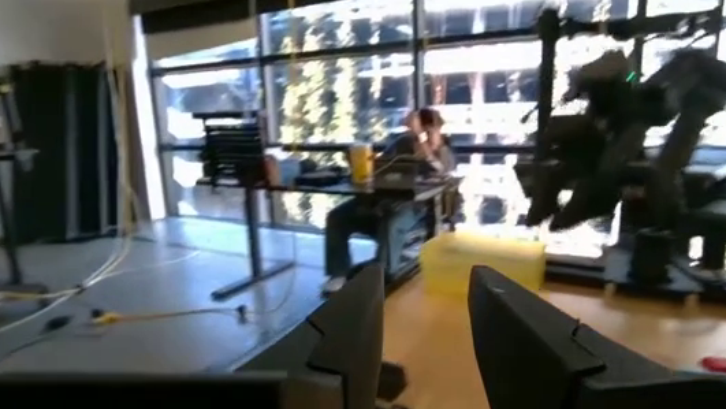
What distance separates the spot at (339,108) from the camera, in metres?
3.922 metres
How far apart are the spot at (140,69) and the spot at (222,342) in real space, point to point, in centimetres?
336.6 centimetres
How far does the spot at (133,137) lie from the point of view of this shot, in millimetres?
4502 millimetres
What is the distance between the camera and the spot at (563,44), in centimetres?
118.5 centimetres
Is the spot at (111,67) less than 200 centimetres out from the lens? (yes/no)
no
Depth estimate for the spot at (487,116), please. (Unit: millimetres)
3393 millimetres
